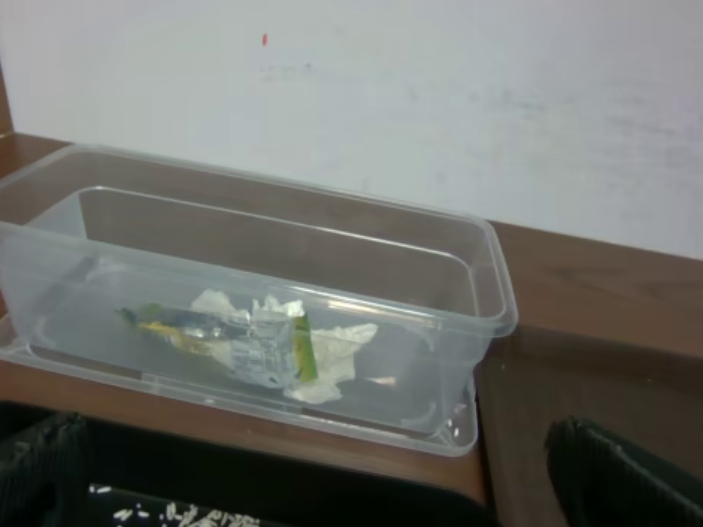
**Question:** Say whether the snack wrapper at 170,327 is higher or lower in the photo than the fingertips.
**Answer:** higher

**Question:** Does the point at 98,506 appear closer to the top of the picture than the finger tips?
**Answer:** no

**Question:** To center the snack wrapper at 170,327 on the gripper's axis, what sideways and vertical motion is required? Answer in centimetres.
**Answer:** 9 left and 9 down

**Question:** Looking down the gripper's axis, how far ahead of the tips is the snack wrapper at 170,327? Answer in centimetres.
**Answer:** 18

